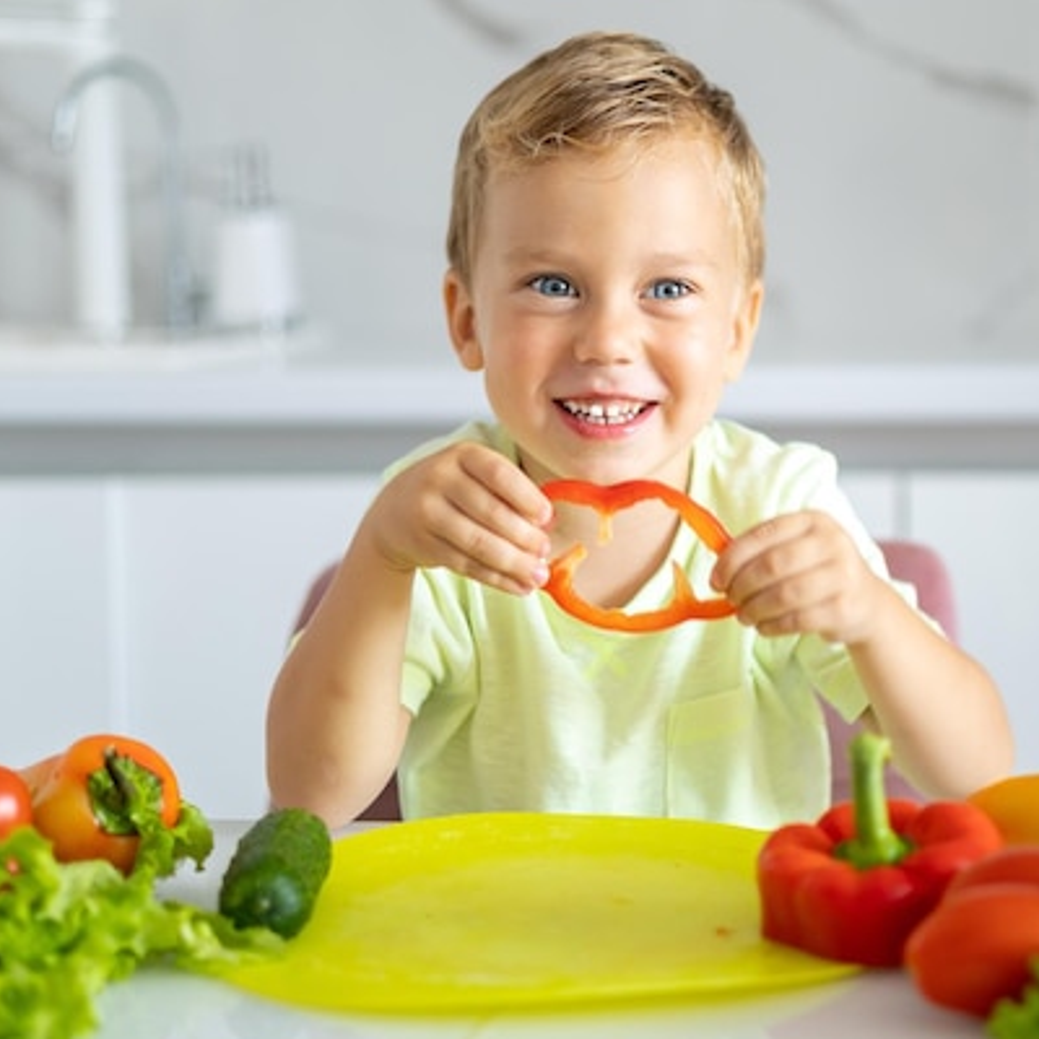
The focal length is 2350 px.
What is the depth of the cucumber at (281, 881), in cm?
97.9
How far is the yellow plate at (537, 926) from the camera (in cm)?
100.9
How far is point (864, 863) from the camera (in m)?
0.94
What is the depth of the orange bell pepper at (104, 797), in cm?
101.1
